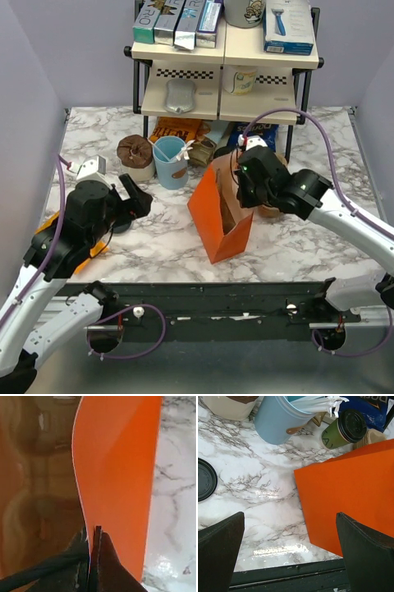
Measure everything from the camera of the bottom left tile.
Order the surface at (173,591) and the pulp carrier at (44,442) by distance to the camera: which is closest?
The pulp carrier at (44,442) is closer.
is the surface at (86,566) nearer to camera compared to the surface at (181,569)
yes
Tell me how far it is between the pulp carrier at (44,442) and the surface at (186,521). (in cm)
Roughly 15.2 cm.
Where along the depth axis is the surface at (186,521), counting from the camera? (in cm)
I'd estimate 35.4 cm.
How far into the scene is the surface at (181,483), counting from the camera? (in cm)
35.0 cm from the camera.
What is the direct line distance between the surface at (173,591) and the surface at (181,483)? (in cm)
I get 10.6 cm.
